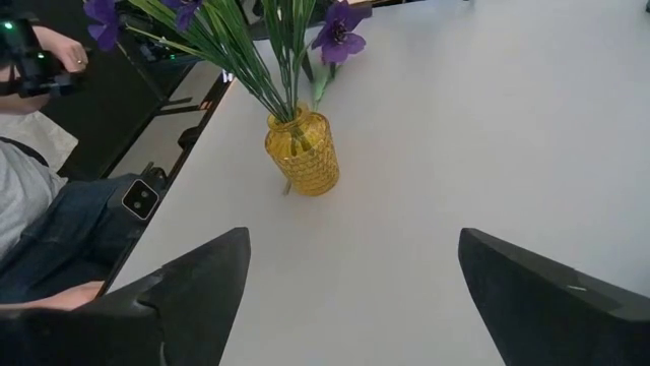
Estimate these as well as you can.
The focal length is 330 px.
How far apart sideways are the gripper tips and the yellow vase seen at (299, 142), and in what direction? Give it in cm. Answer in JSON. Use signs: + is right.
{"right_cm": -3.9}
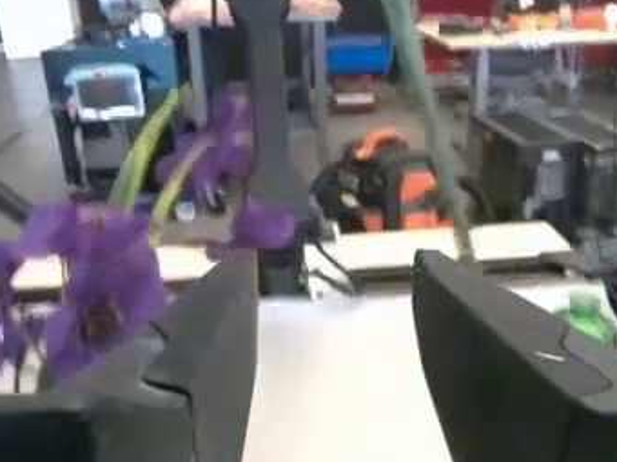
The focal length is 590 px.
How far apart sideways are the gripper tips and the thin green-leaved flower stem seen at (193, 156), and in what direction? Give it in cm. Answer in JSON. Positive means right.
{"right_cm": -4.5}
